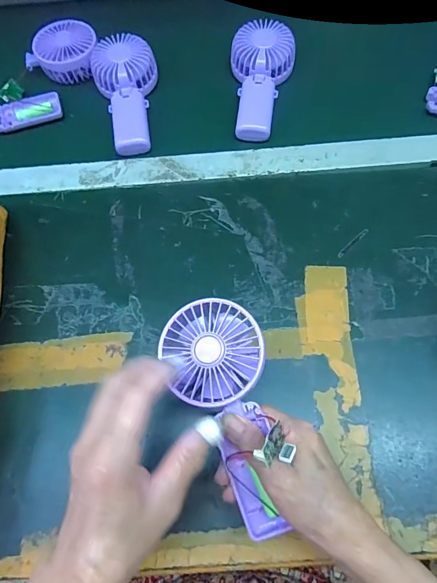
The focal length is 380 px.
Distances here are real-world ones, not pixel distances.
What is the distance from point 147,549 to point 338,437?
197 mm

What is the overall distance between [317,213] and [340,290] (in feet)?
0.337

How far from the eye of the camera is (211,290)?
1.352ft

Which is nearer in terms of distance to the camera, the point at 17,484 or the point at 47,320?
the point at 17,484

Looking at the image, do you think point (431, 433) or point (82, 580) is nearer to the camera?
point (82, 580)

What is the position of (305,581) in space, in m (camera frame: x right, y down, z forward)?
(0.083, 0.277, 0.362)

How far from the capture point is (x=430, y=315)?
391 mm

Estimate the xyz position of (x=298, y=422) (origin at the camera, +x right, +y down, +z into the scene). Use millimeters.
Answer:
(61, 100, 290)

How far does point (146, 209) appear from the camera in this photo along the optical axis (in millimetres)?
458

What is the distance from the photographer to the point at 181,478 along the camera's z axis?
23.2 centimetres

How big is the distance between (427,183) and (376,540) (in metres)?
0.393

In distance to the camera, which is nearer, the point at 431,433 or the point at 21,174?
the point at 431,433

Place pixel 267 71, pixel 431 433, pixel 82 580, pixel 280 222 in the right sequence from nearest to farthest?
pixel 82 580 < pixel 431 433 < pixel 280 222 < pixel 267 71

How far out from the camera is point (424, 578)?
24.2 cm

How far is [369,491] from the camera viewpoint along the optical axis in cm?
32.6

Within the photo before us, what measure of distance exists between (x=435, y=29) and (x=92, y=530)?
2.335ft

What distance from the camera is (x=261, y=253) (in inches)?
16.84

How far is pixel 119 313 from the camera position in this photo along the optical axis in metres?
0.404

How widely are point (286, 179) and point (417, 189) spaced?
0.157m

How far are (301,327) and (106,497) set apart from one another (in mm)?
246

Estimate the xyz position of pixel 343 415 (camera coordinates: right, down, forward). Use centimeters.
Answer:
(11.7, 11.6, 35.3)

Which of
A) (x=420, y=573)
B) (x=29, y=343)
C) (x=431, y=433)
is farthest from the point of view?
(x=29, y=343)

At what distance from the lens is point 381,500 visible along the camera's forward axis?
0.324 m
